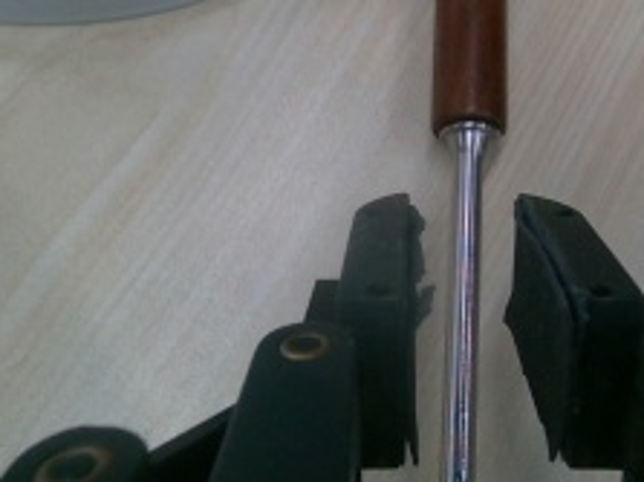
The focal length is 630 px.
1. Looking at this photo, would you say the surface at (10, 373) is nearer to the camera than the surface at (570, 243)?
No
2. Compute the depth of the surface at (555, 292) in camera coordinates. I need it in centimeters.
8.0 cm
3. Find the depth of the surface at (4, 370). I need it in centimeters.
13.6 cm
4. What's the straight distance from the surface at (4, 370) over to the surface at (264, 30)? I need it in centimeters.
9.4 cm
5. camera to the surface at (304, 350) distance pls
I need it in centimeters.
7.4 cm
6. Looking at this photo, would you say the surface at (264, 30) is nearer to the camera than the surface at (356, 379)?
No
